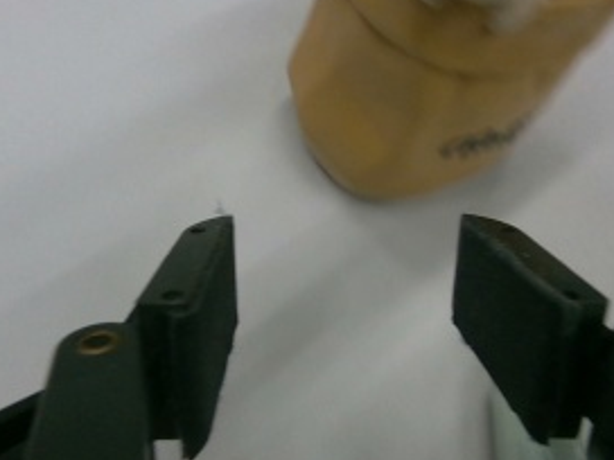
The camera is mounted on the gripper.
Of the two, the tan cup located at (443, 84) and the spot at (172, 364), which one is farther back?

The tan cup located at (443, 84)

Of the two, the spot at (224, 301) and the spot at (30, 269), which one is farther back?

The spot at (30, 269)

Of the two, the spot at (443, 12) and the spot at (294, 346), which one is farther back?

The spot at (294, 346)

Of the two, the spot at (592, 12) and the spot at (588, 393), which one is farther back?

The spot at (592, 12)

